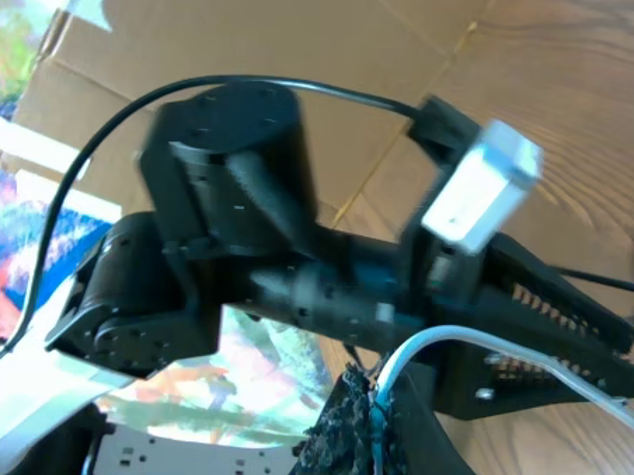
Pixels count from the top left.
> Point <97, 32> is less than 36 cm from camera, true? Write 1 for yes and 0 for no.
0
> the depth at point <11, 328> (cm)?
98 cm
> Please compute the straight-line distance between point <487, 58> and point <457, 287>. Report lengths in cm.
73 cm
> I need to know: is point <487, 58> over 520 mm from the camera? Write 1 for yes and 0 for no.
1
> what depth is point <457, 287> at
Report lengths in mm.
184 mm
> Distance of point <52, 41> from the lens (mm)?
758 mm
